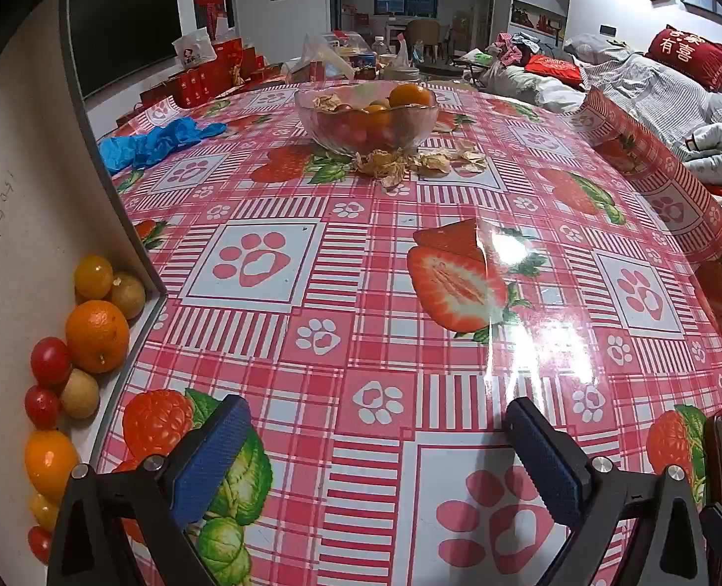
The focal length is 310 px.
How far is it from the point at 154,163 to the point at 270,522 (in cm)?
39.2

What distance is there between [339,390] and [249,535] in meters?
0.070

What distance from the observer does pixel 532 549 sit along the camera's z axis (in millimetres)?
69

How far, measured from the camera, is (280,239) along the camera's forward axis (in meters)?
0.176

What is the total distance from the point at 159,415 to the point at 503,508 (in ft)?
0.488

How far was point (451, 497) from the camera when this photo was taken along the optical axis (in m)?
0.087

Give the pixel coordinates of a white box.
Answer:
(37,230)

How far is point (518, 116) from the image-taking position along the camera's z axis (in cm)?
34.8

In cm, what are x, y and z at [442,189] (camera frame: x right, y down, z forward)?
(5.8, -7.5, 20.7)

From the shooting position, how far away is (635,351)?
4.59 inches

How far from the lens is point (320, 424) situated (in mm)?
108

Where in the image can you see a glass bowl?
(369, 121)

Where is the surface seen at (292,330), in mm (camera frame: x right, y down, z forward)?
(-31, 17, 136)

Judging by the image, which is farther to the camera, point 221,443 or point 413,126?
point 413,126

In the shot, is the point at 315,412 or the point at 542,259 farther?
the point at 542,259

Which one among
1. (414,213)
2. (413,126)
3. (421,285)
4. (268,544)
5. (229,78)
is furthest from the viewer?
(229,78)

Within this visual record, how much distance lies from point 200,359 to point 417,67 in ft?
2.388

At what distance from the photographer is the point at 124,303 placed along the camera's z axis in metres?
0.126

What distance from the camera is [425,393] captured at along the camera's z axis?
0.114m
